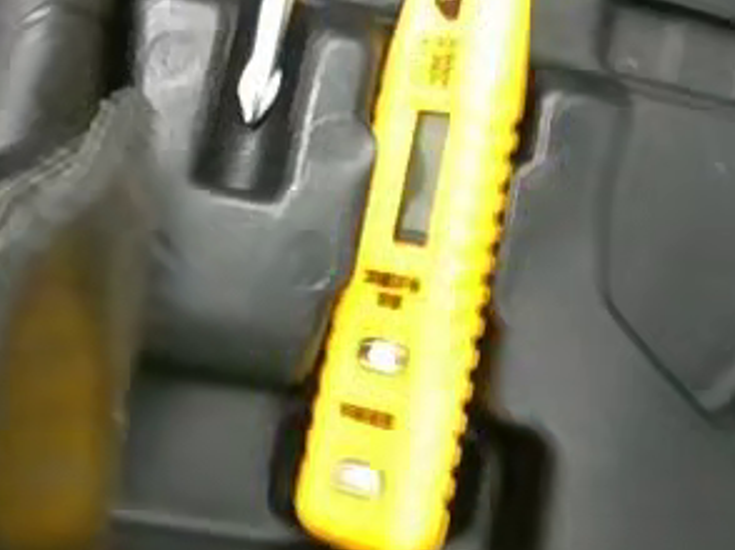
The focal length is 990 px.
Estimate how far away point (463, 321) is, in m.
0.117
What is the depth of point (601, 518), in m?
0.119
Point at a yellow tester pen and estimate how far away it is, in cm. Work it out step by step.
Location: (378, 463)
Opposite edges: (382, 74), (523, 99)
Apparent size = sqrt((523 - 382)^2 + (99 - 74)^2) = 143 px
Real size ≈ 1.8 cm
Distance = focal length * real size / apparent size = 990 * 1.8 / 143 = 12.5 cm
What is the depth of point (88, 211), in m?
0.072
